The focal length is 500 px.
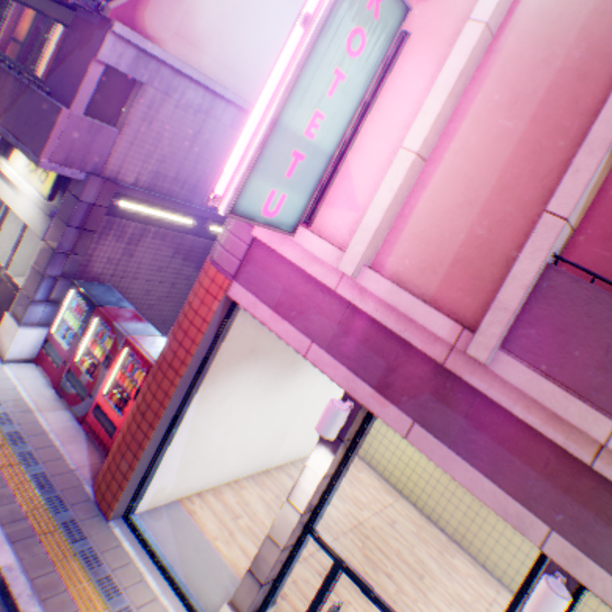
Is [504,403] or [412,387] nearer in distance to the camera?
[504,403]

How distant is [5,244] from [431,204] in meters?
12.6

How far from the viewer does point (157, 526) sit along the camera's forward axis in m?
9.38

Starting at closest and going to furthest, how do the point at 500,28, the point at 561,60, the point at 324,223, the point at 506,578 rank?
the point at 561,60 < the point at 500,28 < the point at 324,223 < the point at 506,578

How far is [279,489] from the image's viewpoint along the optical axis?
467 inches

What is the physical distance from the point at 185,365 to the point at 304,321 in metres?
2.30

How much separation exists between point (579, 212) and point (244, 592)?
655 cm

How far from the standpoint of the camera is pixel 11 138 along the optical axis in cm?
1044

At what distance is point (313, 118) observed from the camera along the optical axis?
5889 mm

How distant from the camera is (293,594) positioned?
9414 mm

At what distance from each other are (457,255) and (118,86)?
8.80 meters

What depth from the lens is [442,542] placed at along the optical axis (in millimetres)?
12913

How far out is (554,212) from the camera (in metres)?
4.96

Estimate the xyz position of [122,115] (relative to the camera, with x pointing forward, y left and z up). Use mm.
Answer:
(10392, 3755, 4016)

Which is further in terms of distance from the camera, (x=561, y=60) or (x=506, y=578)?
(x=506, y=578)

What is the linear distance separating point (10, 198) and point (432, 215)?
10.3 m

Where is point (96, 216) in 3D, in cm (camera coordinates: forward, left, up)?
(1094, 438, 197)

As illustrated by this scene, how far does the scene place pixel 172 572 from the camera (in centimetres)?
861

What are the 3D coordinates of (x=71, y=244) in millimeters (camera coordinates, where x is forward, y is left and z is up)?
(10935, 4839, 1361)

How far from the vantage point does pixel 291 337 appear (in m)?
7.23

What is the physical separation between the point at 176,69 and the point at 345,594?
10.8m

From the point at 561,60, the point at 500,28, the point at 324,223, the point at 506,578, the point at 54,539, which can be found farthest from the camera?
the point at 506,578

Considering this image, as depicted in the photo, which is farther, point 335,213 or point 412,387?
point 335,213
